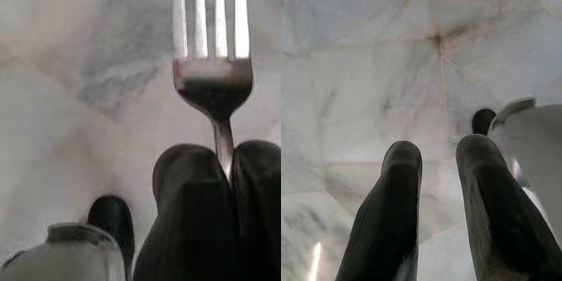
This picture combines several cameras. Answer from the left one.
Depth-wise, which is further back, the silver fork seen at (x=214, y=83) or the surface at (x=115, y=10)?
surface at (x=115, y=10)
Check whether the distance from the camera to the surface at (x=129, y=86) is below 0.9 m.
Yes.
The surface at (x=115, y=10) to the surface at (x=137, y=72), how far? Report lengths in m. Leave out the unit.
0.108
How far back from the lens is the surface at (x=156, y=147)? Report lengths in m. Leave out the unit.
0.634
Checking: how far is the surface at (x=129, y=22) from my camera right now? Report lengths in m. Leave out the unit.
0.637
How far away from the viewer does the surface at (x=81, y=15) sit? Report lengths in m. Leave out the unit.
0.644
